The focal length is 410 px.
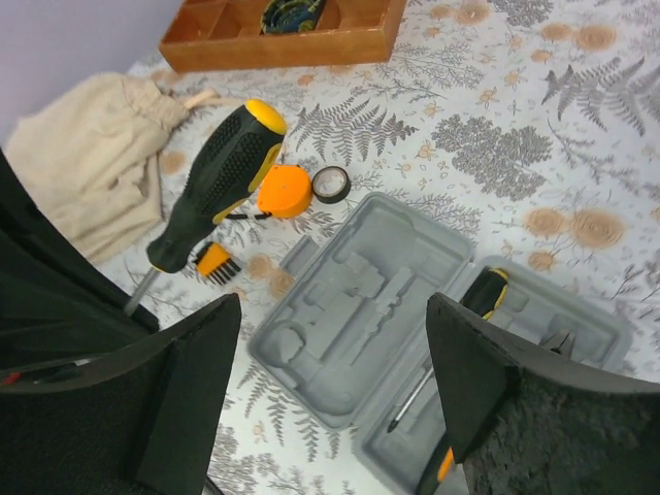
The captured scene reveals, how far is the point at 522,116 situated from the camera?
419 millimetres

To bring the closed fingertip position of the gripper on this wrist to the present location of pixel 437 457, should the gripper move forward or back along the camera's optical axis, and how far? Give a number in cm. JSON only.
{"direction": "forward", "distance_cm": 14.1}

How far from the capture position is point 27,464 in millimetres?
53

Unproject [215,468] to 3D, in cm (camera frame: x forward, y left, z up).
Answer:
(35.4, 10.5, -19.1)

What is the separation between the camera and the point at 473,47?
1.573ft

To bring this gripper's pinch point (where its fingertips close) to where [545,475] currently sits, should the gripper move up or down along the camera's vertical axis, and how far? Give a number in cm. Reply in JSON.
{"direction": "down", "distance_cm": 2.0}

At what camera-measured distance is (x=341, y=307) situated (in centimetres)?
36.6

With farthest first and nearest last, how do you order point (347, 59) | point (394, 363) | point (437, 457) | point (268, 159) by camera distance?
point (347, 59) → point (394, 363) → point (437, 457) → point (268, 159)

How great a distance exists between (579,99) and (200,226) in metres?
0.42

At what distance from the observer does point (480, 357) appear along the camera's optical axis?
0.10 meters

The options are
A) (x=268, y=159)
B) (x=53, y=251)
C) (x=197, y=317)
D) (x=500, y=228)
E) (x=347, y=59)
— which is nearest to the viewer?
(x=197, y=317)

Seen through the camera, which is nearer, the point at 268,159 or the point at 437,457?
the point at 268,159

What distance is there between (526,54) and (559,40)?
37mm

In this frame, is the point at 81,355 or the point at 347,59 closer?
the point at 81,355

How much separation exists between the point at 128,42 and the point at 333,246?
59.4 centimetres

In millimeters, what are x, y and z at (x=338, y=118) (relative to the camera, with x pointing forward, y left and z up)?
(491, -6, 163)

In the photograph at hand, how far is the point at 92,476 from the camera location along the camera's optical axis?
2.55 inches

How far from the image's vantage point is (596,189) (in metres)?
0.36

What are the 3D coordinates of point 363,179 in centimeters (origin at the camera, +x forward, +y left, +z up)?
(44.1, -3.3, 7.9)

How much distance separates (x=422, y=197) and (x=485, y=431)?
339mm

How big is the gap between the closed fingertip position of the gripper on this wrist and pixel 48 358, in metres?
0.14

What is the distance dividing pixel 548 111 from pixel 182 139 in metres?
0.46

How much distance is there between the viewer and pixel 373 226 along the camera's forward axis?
1.335 ft

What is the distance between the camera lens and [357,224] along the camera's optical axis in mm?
404

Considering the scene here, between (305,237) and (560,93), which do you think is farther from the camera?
(560,93)

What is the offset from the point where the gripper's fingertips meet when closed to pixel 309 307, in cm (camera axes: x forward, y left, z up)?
(23.3, 2.2, -3.4)

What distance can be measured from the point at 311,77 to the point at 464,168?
253 mm
